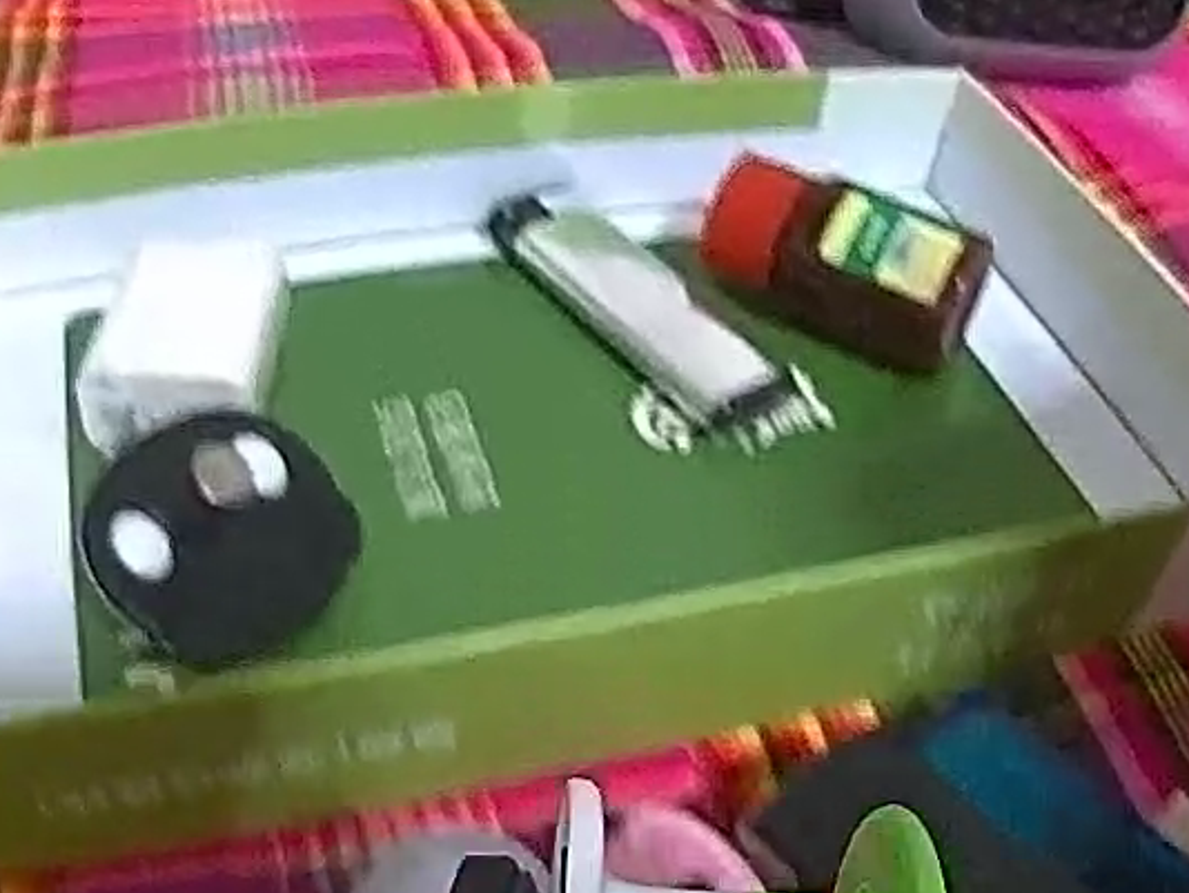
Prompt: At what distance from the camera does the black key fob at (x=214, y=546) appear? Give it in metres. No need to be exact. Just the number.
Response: 0.20

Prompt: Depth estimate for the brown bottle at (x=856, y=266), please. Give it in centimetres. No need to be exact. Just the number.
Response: 26

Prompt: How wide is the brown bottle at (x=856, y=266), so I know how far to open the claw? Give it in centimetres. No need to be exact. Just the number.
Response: 3

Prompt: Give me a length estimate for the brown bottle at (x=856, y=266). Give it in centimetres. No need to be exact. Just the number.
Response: 6

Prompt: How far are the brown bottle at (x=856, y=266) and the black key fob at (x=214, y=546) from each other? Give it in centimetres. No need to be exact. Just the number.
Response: 13

